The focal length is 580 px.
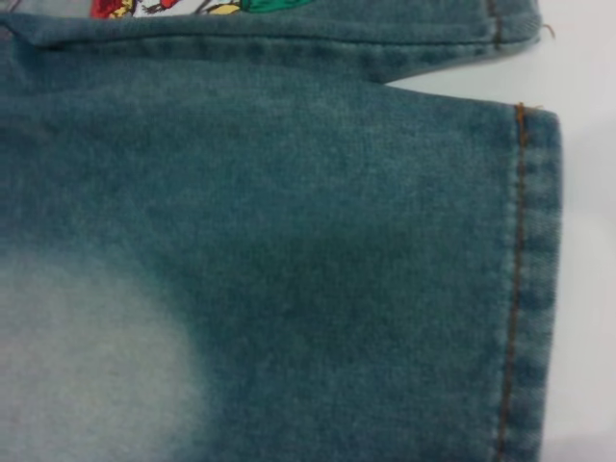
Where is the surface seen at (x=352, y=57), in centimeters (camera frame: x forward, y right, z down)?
(24.0, 1.6, -7.2)

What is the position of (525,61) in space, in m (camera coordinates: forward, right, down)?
(0.229, 0.082, -0.067)

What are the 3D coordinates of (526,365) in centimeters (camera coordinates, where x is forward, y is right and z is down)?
(20.4, 7.4, 4.6)

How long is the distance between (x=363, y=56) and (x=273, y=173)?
2.38 inches

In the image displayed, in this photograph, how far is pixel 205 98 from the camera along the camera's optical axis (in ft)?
0.835

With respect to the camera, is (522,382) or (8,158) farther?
(8,158)

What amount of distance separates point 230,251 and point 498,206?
0.351 feet

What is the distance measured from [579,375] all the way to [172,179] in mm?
177

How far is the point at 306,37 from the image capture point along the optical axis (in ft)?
0.803

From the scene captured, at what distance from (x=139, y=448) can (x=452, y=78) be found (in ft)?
0.634

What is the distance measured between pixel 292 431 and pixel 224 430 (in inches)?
1.07

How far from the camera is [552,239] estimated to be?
0.210 meters

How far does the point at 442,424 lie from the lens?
20.7 centimetres

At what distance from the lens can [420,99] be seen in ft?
0.774

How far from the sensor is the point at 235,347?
23.3 centimetres

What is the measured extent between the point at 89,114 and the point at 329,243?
12.7 centimetres

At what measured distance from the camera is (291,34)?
246 millimetres

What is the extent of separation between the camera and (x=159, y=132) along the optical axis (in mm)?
259

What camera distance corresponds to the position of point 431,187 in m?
0.226
